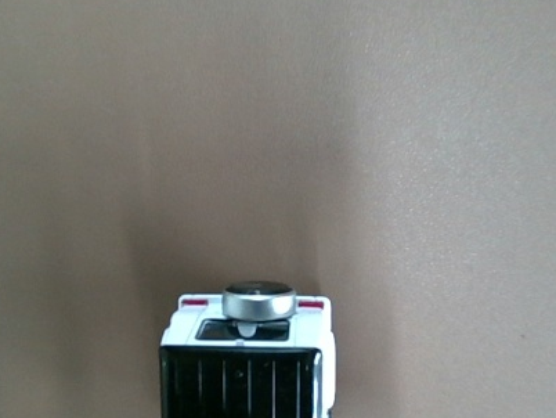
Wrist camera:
Operator: Work out how far the spot at (346, 395) is from the camera's viewpoint. Answer in a sentence.
Robot: I'd say 17.9 cm.
Operator: Work out how far the spot at (450, 97) is from the camera's viewpoint. Answer in a sentence.
Robot: I'd say 17.0 cm.
Operator: Work out how far the spot at (517, 391) is from the camera's viewpoint. Answer in a sentence.
Robot: I'd say 17.5 cm.
Operator: Work out how far the spot at (450, 253) is from the camera's viewpoint. Answer in a sentence.
Robot: I'd say 17.3 cm.
Operator: Work out how far the spot at (31, 8) is from the camera's viewpoint. Answer in a sentence.
Robot: I'd say 17.8 cm.
Operator: Work out how far the spot at (408, 262) is from the camera's viewpoint. Answer in a sentence.
Robot: I'd say 17.4 cm.
Operator: Judging from the image, how far is the spot at (408, 262) from the spot at (450, 253)? Answer in a sentence.
Robot: I'd say 1.4 cm.
Operator: depth from camera for the spot at (6, 40)
Tell me briefly.
Robot: Around 17.9 cm.
